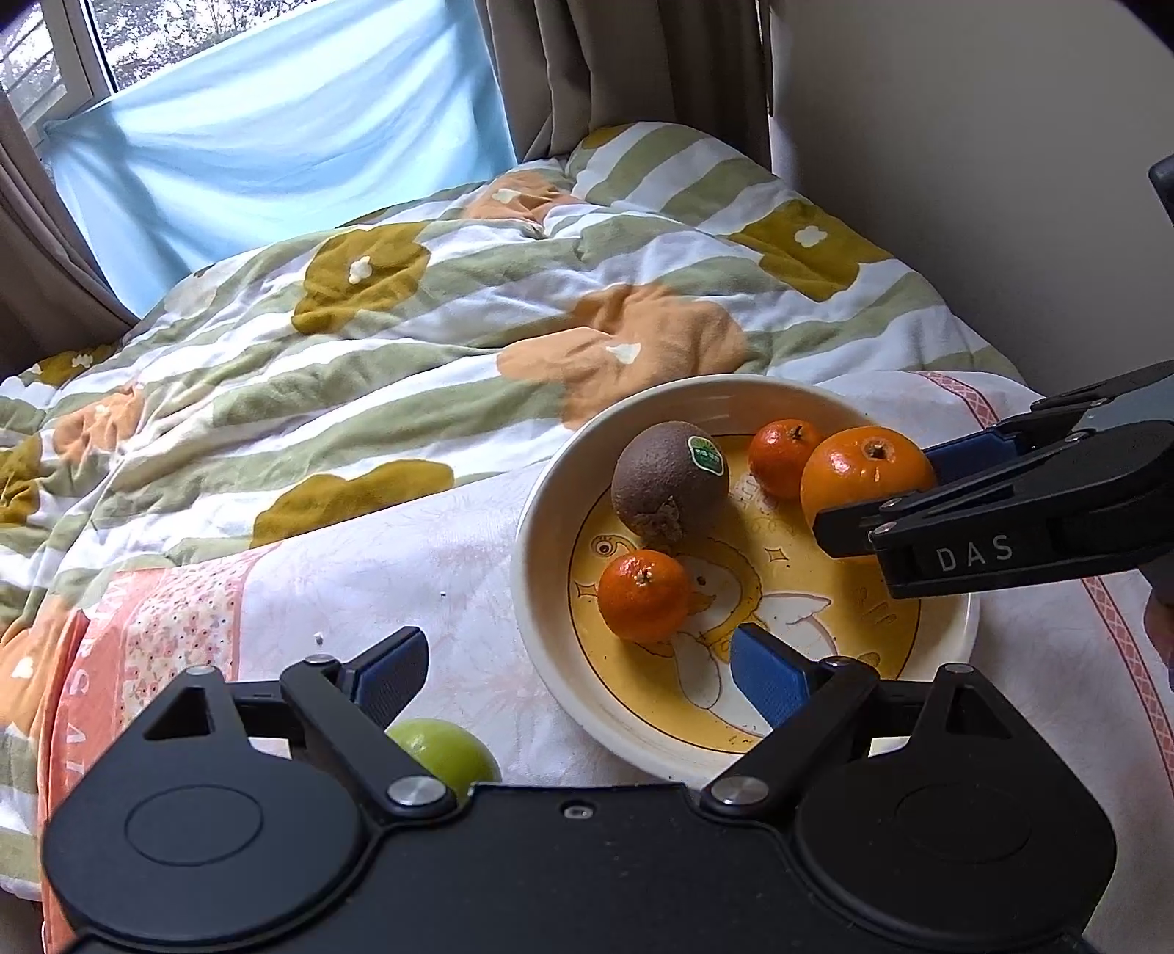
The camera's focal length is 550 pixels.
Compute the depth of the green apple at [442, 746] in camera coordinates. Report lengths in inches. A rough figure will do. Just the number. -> 7
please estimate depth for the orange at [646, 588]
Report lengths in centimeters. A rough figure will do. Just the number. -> 21
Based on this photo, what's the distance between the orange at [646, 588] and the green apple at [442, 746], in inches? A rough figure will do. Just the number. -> 4
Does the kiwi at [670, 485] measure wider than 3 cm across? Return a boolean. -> true
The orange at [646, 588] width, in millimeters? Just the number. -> 36
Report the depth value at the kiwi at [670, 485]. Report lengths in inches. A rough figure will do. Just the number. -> 9
